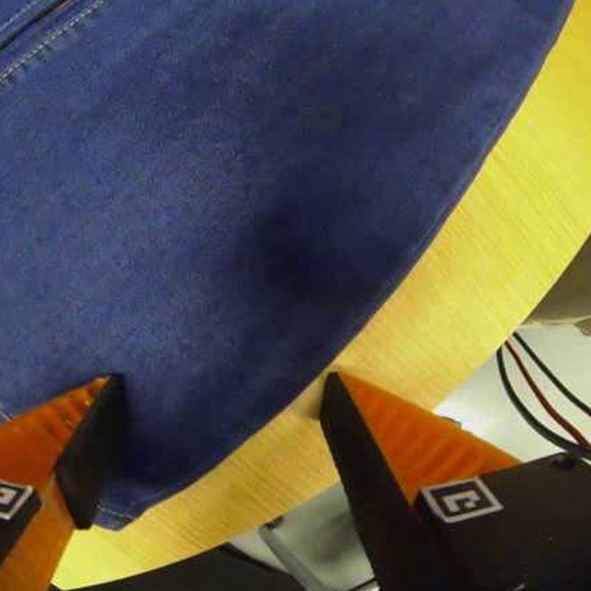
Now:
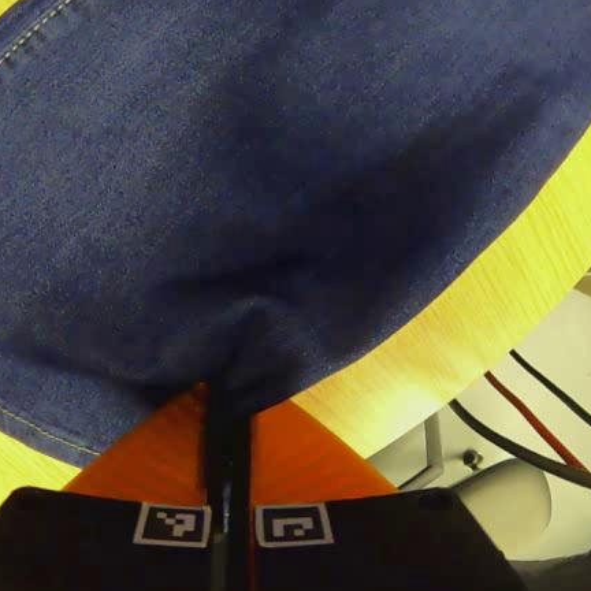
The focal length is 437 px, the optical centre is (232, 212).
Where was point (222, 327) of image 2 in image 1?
[242, 281]
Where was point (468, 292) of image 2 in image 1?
[473, 247]
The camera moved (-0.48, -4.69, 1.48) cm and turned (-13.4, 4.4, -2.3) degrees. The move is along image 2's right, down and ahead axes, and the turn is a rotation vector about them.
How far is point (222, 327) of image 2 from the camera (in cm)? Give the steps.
In image 1: (242, 281)
Lens distortion: too large to triangulate
Depth by eye: about 12.6 cm
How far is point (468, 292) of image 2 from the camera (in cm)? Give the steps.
In image 1: (473, 247)
Lens distortion: too large to triangulate
Depth by eye: about 13.1 cm
